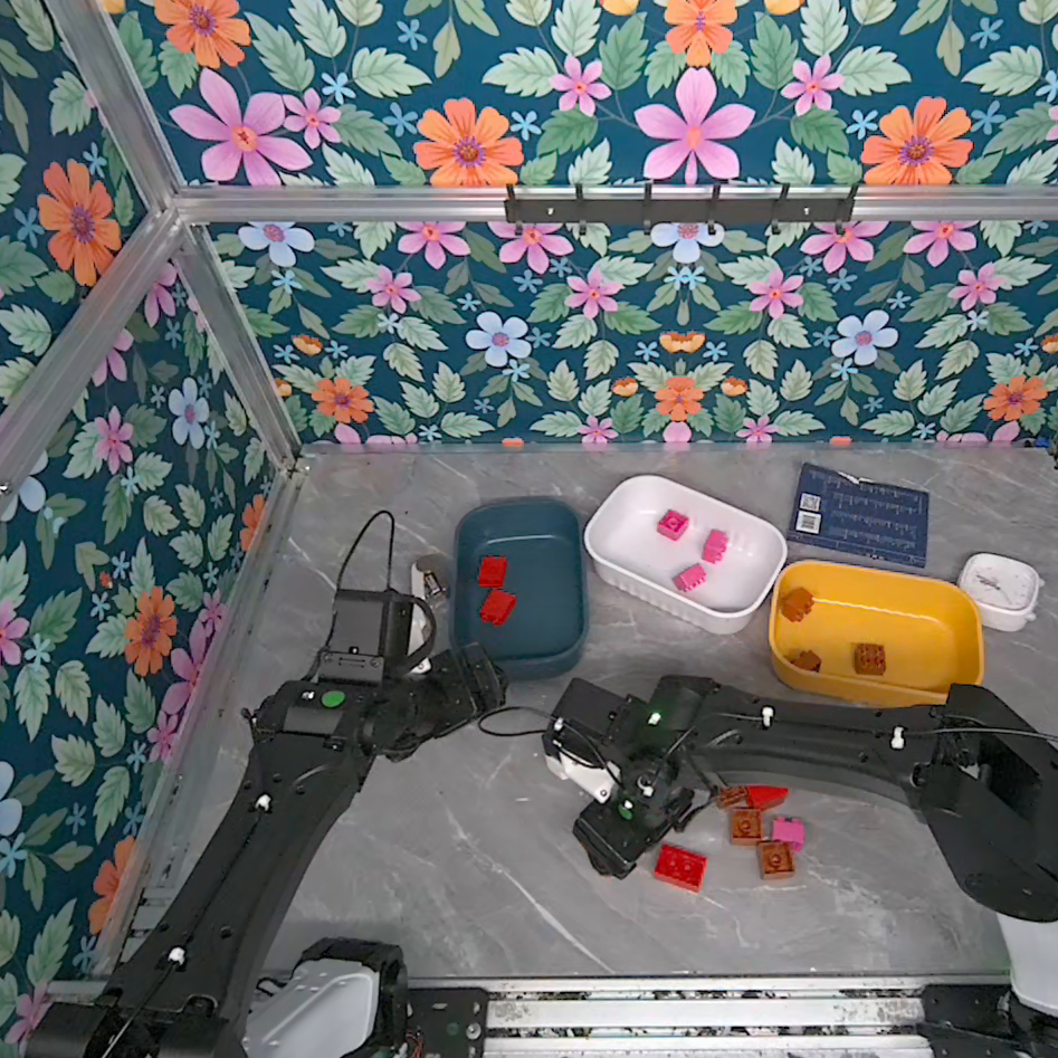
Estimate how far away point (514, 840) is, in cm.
86.8
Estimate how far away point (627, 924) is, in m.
0.815
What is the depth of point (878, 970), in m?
0.795
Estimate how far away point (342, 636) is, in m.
0.632
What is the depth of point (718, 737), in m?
0.584
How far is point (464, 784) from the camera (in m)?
0.906
